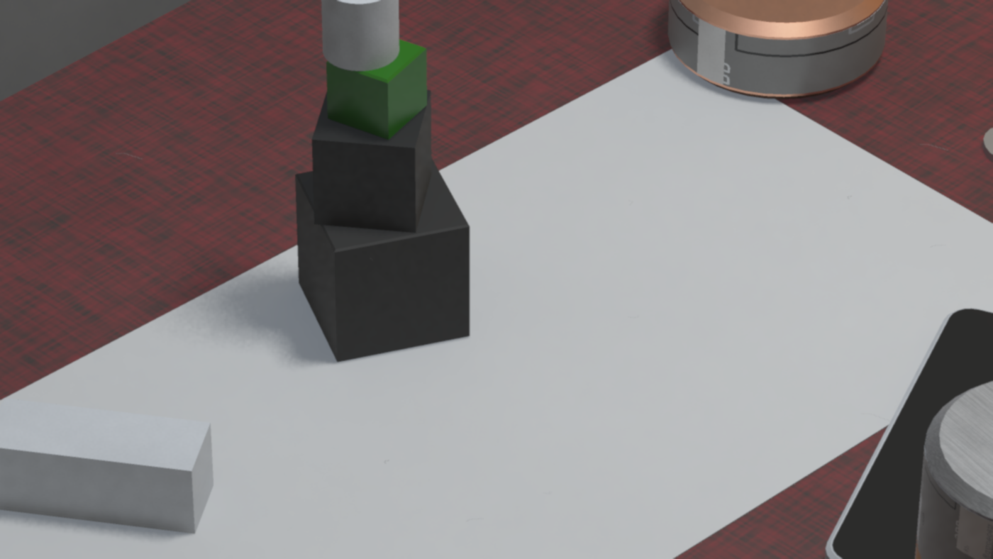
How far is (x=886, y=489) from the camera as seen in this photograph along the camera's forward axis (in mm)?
1344

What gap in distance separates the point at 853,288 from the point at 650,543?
0.531ft

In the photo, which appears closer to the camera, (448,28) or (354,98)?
(354,98)

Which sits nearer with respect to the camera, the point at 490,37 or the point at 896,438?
the point at 896,438

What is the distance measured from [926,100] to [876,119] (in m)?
0.02

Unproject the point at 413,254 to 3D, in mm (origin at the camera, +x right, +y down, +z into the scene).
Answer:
(-29, -9, 1395)

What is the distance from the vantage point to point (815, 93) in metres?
1.54

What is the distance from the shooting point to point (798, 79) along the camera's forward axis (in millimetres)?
1536

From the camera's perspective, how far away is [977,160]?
151.4cm

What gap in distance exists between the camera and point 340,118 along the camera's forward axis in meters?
1.38

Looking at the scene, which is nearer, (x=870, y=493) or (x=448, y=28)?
(x=870, y=493)

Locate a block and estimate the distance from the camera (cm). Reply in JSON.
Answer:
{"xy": [386, 277], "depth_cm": 139.7}

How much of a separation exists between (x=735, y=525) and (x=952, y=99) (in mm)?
272

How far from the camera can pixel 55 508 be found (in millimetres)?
1342

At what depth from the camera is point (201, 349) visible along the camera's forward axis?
55.84 inches

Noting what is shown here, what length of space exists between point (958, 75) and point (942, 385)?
208 mm

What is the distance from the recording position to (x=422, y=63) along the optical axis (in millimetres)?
1376

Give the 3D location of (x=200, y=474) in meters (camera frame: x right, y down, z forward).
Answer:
(-0.098, 0.065, 1.335)
